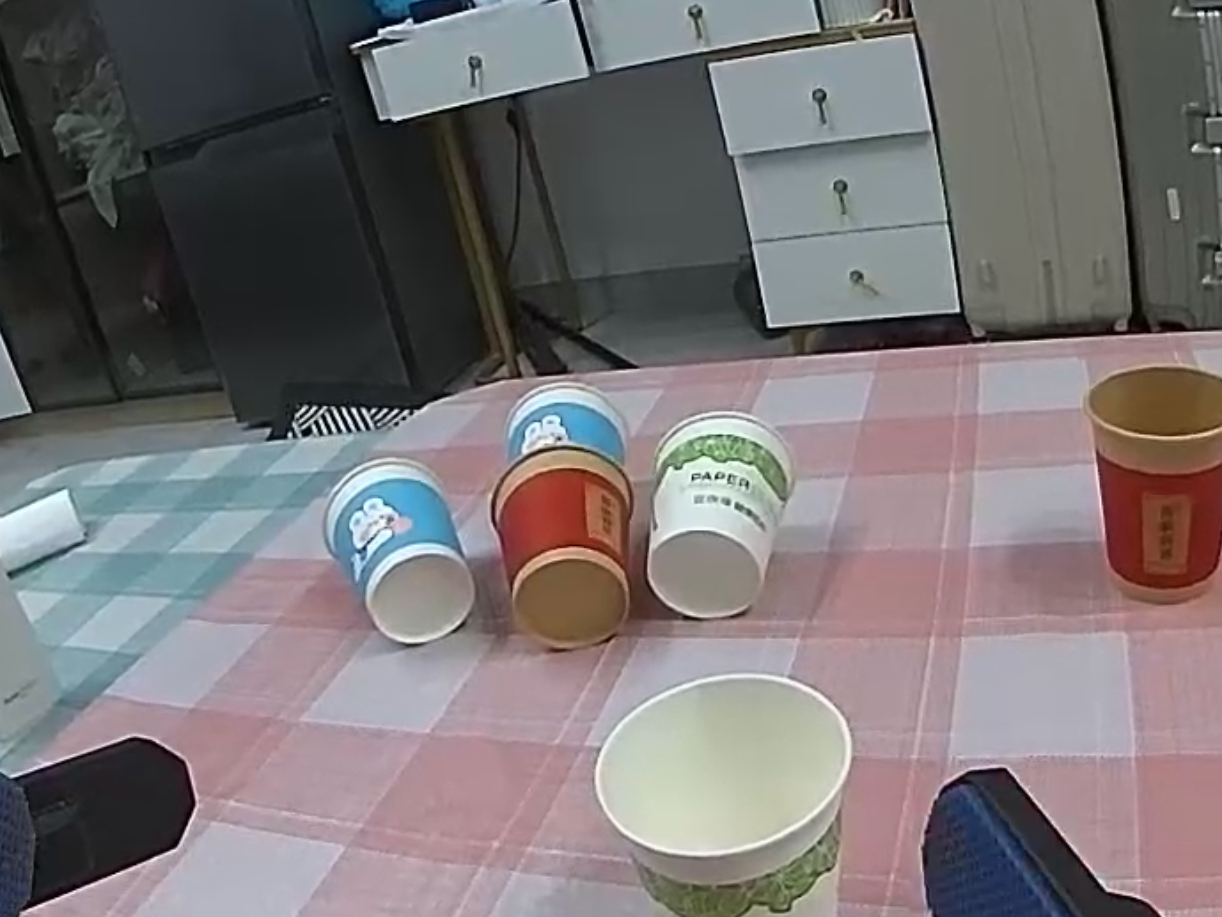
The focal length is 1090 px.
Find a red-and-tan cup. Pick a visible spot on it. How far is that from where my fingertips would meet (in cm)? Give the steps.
Where the fingertips would meet: at (481, 786), depth ≈ 12.9 cm
Red-and-tan cup: at (561, 513), depth ≈ 52.0 cm
Forward = object depth − fingertip depth = 52.0 − 12.9 = 39.1 cm
Right of the fingertips ≈ 4.1 cm
Down from the fingertips ≈ -2.3 cm
Total distance = √(forward² + right² + down²) = √(39.1² + 4.1² + (-2.3)²) = 39.4 cm
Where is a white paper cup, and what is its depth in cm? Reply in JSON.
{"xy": [717, 777], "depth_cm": 32.2}
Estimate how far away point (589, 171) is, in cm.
236.6
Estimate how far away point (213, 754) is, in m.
0.51
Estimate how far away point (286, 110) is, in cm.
205.0
